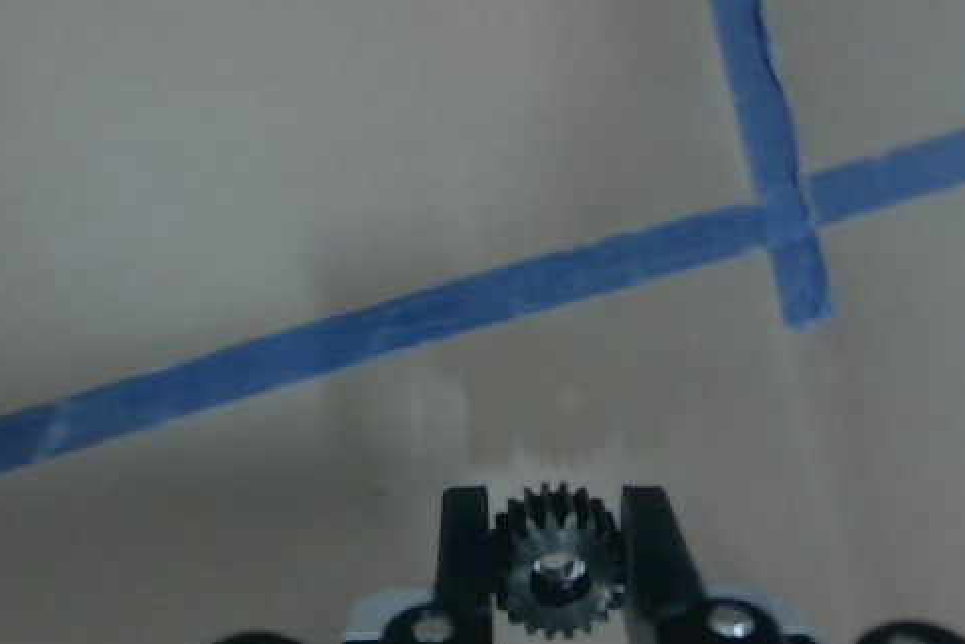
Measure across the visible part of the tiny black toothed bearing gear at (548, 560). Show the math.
Actual size: about 1.8 cm
Edges: (494, 560), (622, 560)
Size in the image = 622 - 494 = 128 px
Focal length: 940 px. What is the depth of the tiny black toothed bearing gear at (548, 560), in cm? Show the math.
Depth = focal length * actual size / size in the image = 940 * 1.8 / 128 = 13.2 cm
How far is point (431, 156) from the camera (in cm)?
16.6
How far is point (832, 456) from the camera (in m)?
0.183
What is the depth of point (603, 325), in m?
0.174
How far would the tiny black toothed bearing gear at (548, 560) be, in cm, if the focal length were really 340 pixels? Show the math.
Depth = focal length * actual size / size in the image = 340 * 1.8 / 128 = 4.8 cm
